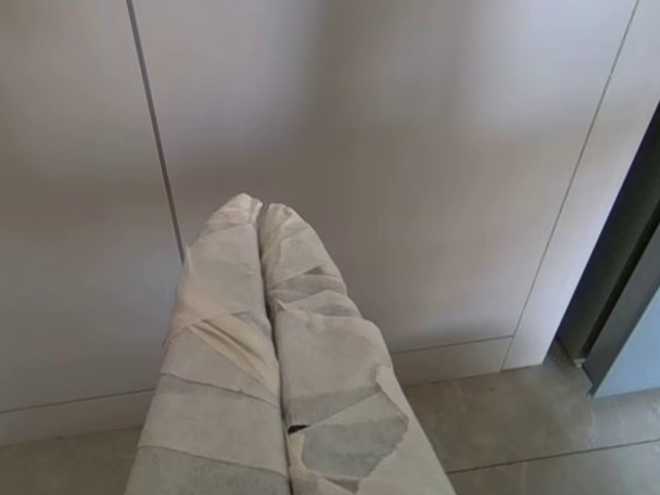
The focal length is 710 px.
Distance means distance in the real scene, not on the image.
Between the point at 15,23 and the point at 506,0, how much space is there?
0.426 metres

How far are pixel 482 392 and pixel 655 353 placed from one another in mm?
239

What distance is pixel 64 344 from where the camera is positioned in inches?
34.29

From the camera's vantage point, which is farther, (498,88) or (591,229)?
(591,229)

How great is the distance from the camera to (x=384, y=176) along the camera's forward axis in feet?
2.626

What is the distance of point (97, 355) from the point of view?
905 millimetres

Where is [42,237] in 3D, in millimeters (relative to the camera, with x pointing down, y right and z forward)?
(-12, -307, 728)

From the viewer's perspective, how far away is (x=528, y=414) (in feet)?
3.770

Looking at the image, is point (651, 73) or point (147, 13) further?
point (651, 73)

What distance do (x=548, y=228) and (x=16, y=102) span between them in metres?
0.648

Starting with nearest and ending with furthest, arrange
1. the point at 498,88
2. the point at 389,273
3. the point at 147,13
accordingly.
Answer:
the point at 147,13
the point at 498,88
the point at 389,273

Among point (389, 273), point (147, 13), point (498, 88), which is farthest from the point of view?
point (389, 273)

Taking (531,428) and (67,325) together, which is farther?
(531,428)

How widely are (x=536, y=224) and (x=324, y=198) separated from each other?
0.287m

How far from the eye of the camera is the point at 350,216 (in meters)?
0.835

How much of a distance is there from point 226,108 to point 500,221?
1.289 ft

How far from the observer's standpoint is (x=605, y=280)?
105.7cm

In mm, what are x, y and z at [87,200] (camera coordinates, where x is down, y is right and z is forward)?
(-50, -250, 710)

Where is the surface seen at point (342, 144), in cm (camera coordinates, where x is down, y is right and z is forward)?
(-10.5, 0.8, 75.1)

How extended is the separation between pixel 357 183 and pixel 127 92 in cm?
27.7

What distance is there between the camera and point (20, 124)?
62.1cm

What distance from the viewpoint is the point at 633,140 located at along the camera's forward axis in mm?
867

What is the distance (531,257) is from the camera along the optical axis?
3.226ft
